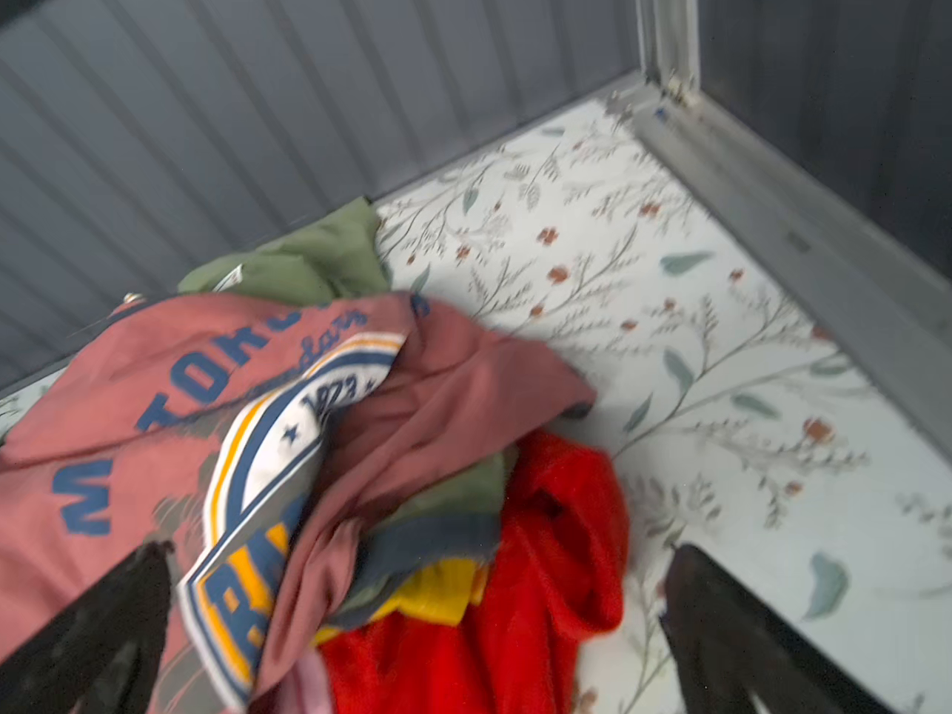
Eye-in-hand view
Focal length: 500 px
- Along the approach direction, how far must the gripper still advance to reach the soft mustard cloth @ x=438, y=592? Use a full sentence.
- The approach depth from the fingertips to the soft mustard cloth @ x=438, y=592 is about 3.0 inches.
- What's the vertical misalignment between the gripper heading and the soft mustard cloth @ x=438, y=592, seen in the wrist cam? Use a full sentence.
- To bring the jaws onto the soft mustard cloth @ x=438, y=592 vertically in the wrist view, the gripper should travel 4.7 inches down.
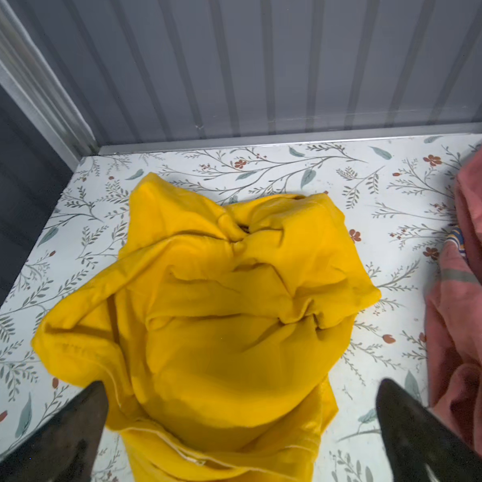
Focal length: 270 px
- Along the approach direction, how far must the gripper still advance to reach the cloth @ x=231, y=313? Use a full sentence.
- The approach depth from the fingertips to the cloth @ x=231, y=313 is about 4.1 inches.
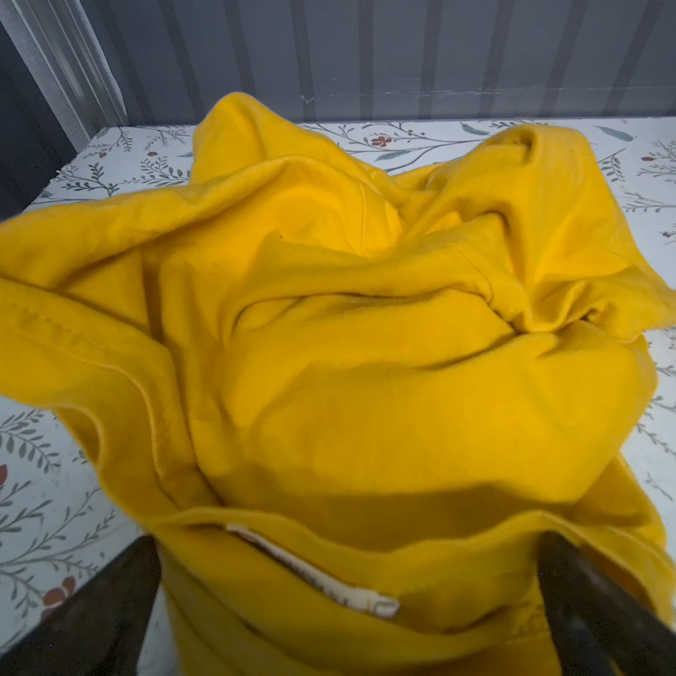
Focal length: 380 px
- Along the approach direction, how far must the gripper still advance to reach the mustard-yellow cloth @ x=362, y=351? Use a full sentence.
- The approach depth from the fingertips to the mustard-yellow cloth @ x=362, y=351 is about 2.0 inches.
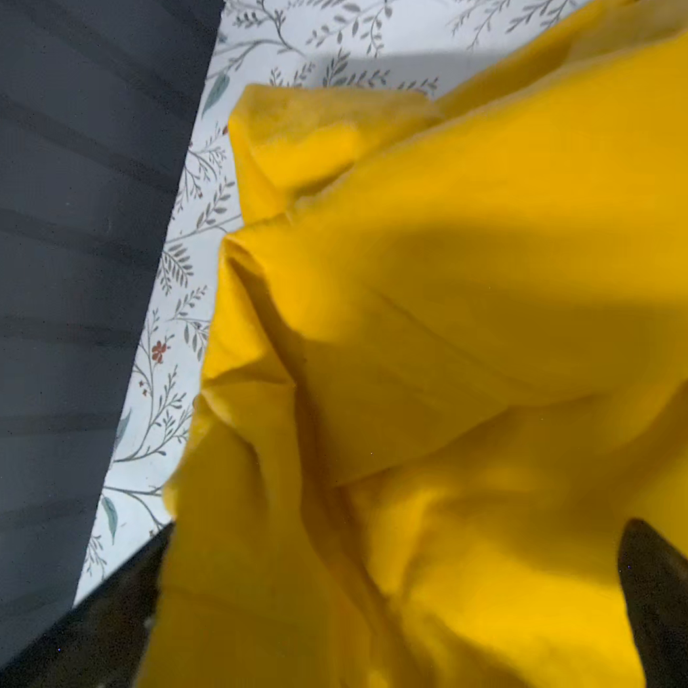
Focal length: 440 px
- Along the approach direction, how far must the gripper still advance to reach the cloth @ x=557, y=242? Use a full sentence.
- The approach depth from the fingertips to the cloth @ x=557, y=242 is about 1.4 inches.
